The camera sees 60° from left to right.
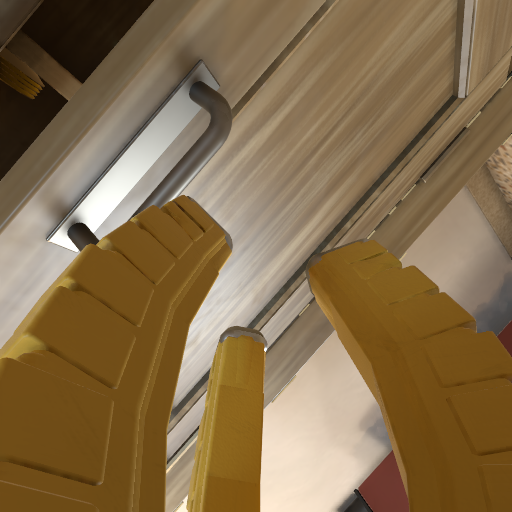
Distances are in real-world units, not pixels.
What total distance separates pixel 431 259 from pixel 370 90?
95.9cm

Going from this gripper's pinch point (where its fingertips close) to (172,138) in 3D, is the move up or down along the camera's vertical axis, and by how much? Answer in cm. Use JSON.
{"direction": "up", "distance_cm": 6.4}

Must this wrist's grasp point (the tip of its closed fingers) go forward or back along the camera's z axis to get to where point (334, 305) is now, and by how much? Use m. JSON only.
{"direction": "back", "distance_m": 0.027}

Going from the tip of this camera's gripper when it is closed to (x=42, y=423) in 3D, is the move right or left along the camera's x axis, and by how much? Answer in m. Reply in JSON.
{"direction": "left", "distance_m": 0.024}

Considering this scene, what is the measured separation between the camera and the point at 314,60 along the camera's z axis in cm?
24.7

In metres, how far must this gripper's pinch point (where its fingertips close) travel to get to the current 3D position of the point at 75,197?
0.097

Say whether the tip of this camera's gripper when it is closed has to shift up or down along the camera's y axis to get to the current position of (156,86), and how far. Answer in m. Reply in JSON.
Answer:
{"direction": "up", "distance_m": 0.079}

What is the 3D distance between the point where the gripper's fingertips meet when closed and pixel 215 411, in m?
0.037

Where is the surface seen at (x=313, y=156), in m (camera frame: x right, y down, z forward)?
(0.040, -0.070, 0.310)

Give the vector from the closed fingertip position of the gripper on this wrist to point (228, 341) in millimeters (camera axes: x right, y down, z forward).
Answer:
(-10, 15, 3)

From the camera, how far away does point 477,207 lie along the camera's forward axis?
1.169 m

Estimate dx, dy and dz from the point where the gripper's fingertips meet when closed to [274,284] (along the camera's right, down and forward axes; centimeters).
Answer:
(1.6, 1.5, 26.5)

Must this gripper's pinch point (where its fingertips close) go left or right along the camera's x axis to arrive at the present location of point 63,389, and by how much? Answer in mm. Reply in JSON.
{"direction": "left", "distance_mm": 24}

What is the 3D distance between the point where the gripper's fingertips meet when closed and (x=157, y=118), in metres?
0.095

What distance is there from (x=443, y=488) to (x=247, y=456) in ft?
0.195

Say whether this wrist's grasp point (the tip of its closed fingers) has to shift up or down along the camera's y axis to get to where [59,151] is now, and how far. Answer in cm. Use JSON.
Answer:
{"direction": "up", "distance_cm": 5.1}

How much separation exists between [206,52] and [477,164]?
16.28 inches

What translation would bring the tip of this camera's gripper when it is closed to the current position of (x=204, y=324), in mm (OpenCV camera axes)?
(-42, 44, 220)

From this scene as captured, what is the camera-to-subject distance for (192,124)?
20.3 centimetres

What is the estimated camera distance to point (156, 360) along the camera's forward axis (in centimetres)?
7.0
